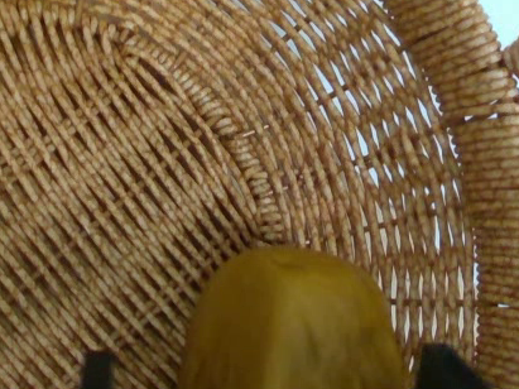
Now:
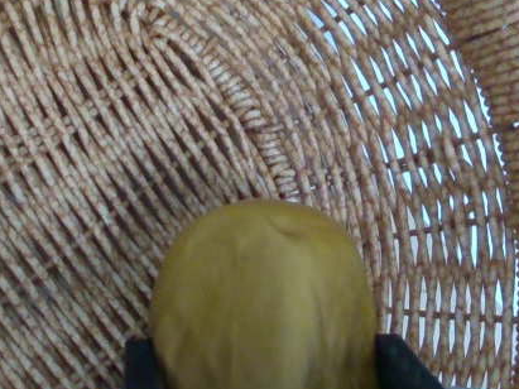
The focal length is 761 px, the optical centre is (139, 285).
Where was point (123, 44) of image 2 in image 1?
[96, 65]
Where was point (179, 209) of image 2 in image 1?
[158, 215]
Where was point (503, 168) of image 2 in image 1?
[457, 160]
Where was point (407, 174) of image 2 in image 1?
[372, 170]
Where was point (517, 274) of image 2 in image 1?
[475, 260]
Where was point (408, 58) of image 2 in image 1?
[364, 61]
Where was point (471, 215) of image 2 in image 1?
[433, 206]
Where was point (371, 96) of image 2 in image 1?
[335, 98]
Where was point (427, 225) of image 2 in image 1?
[394, 217]
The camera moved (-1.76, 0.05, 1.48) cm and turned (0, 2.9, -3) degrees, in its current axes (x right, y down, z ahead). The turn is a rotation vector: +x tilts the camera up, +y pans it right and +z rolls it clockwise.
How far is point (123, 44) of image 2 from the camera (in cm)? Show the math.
In image 1: (96, 65)
Lens distortion: small
With the camera's turn undone = (96, 65) rotated by (0, -2.9, 3) degrees = (69, 61)
Shift in x = 69 - 123 = -54 px
Pixels from centre = 69 - 139 = -70 px
Depth = (focal length · move right - pixels from centre · move ahead) / shift = (761 · (-1.76) - (-70) · 1.48) / (-54) = (-1339.36 - (-103.6)) / (-54) = -1235.76 / (-54) = 22.9 cm
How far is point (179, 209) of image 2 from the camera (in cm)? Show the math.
In image 1: (158, 215)
Lens distortion: small
With the camera's turn undone = (158, 215) rotated by (0, -2.9, 3) degrees = (123, 215)
Shift in x = 123 - 179 = -56 px
Pixels from centre = 123 - 139 = -16 px
Depth = (focal length · move right - pixels from centre · move ahead) / shift = (761 · (-1.76) - (-16) · 1.48) / (-56) = (-1339.36 - (-23.68)) / (-56) = -1315.68 / (-56) = 23.5 cm
